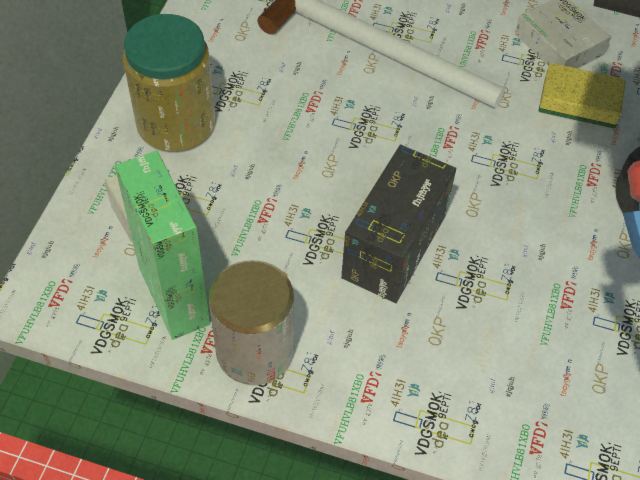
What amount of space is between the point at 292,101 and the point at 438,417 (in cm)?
40.9

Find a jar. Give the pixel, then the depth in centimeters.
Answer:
(169,81), 98.8 centimeters

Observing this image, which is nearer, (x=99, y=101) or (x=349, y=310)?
(x=349, y=310)

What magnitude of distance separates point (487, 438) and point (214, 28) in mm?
589

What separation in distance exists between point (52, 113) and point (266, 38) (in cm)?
71.1

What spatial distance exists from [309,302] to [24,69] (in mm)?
861

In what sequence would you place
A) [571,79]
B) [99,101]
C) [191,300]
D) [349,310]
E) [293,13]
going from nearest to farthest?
[191,300] < [349,310] < [571,79] < [293,13] < [99,101]

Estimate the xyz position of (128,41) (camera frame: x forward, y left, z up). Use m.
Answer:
(0.994, 0.193, 0.200)

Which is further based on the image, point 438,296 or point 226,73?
point 226,73

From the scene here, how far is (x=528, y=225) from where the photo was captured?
1.04 m

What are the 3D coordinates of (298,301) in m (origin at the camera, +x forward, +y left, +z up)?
(0.982, 0.021, -0.061)

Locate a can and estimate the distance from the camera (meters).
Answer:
[252, 321], 0.843 meters

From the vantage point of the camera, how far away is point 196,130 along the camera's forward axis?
106.1 centimetres

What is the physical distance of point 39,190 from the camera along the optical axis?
1.79 meters

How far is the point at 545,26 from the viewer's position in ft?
3.81

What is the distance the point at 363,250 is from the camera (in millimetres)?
937

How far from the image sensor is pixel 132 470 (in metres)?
1.78

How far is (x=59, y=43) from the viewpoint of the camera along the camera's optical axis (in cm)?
171.1

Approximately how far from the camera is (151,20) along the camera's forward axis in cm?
101.1
